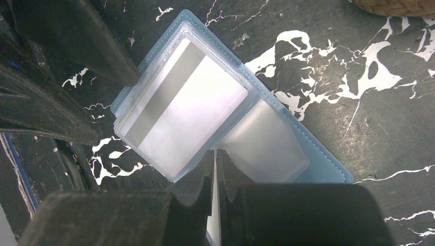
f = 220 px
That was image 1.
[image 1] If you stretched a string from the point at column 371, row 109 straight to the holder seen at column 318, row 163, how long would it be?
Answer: 45 mm
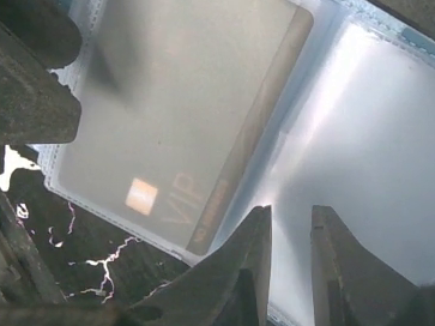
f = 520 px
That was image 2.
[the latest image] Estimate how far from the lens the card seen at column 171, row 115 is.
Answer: 156 mm
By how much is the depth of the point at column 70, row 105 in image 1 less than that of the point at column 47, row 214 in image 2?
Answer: 113 mm
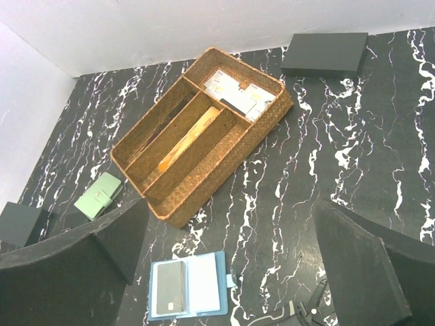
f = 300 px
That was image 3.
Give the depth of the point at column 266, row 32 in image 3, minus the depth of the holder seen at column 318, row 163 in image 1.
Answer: 538 mm
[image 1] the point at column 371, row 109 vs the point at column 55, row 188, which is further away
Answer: the point at column 55, row 188
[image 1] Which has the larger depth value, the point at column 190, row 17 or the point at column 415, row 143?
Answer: the point at column 190, row 17
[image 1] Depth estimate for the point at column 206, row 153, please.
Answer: 130 mm
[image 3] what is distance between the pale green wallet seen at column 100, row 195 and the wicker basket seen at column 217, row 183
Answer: 296 mm
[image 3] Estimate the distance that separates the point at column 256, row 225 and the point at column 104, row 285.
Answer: 450 mm
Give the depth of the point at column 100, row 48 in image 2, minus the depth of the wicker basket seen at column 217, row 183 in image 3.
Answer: -425 mm
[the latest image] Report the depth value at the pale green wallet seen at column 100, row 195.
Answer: 695 mm
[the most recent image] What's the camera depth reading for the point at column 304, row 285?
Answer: 453 mm
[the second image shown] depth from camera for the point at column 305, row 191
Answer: 151 mm
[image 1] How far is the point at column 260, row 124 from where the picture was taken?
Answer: 142 mm
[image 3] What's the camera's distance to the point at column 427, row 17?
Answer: 544 mm
